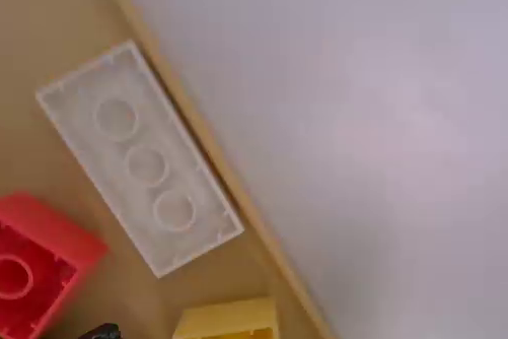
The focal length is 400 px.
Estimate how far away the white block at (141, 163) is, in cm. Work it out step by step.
Actual span ≈ 6.5 cm
Endpoints: (83, 67), (197, 255)
Apparent span = √((197 − 83)² + (255 − 67)²) = 220 px
Depth = focal length × actual span ÷ apparent span = 400 × 6.5 ÷ 220 = 11.8 cm
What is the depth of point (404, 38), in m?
0.134
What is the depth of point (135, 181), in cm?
12.1
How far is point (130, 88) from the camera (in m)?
0.116
